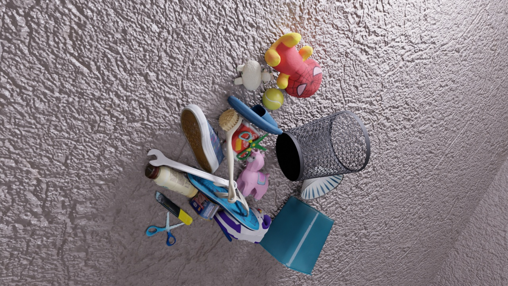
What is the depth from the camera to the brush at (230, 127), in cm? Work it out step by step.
Edges: (230, 108), (230, 202)
Actual span parallel to the image plane ≈ 26.9 cm
Apparent span = 202 - 108 = 94 px
Focal length ≈ 360 px
Distance = focal length * actual span / apparent span = 360 * 26.9 / 94 = 103.0 cm
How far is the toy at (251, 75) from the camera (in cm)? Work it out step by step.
Edges: (234, 79), (274, 79)
Actual span parallel to the image plane ≈ 11.4 cm
Apparent span = 274 - 234 = 40 px
Distance = focal length * actual span / apparent span = 360 * 11.4 / 40 = 102.6 cm
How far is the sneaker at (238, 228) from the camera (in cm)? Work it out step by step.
Edges: (214, 219), (271, 219)
Actual span parallel to the image plane ≈ 19.1 cm
Apparent span = 271 - 214 = 57 px
Distance = focal length * actual span / apparent span = 360 * 19.1 / 57 = 120.6 cm
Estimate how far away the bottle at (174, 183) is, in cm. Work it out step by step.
Edges: (145, 169), (197, 190)
Actual span parallel to the image plane ≈ 16.3 cm
Apparent span = sqrt((197 - 145)^2 + (190 - 169)^2) = 56 px
Distance = focal length * actual span / apparent span = 360 * 16.3 / 56 = 104.8 cm
